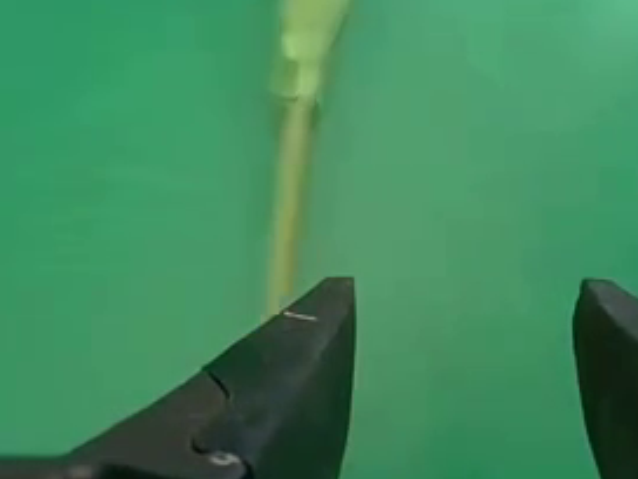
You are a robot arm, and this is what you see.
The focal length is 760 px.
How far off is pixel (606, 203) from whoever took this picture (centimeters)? 17.2
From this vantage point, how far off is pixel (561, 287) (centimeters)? 16.3
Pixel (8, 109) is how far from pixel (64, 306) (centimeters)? 5.2
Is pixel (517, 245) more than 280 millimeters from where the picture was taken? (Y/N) N
